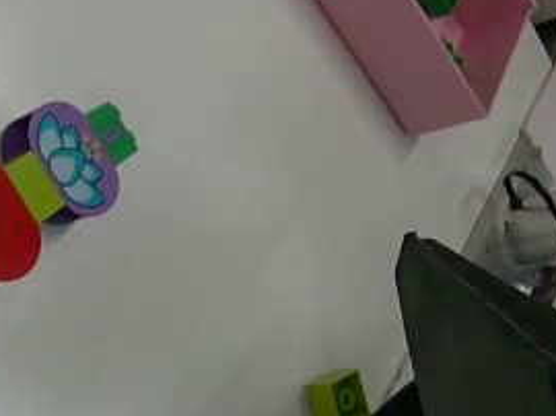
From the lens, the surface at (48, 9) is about 0.443 metres away.
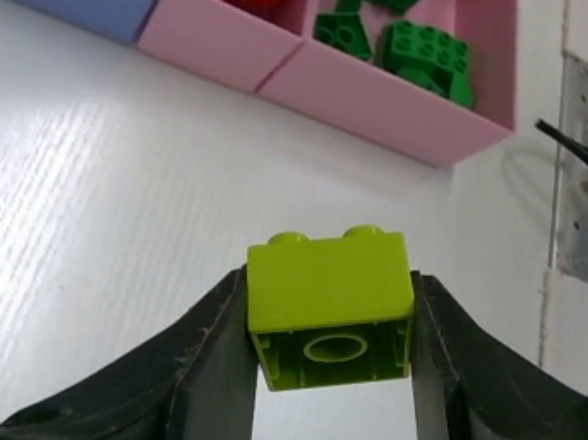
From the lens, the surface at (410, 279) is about 0.131 metres away.
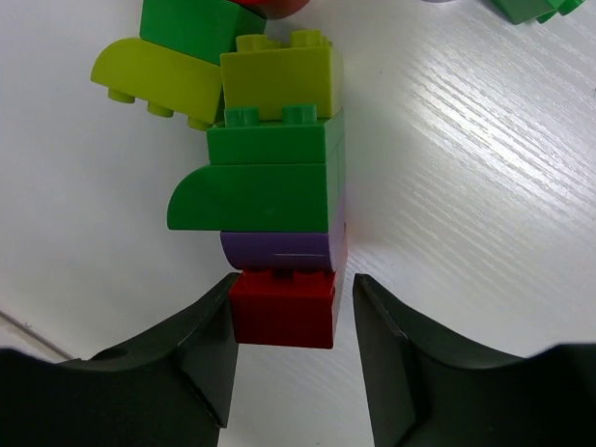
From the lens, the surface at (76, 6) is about 0.157 metres away.
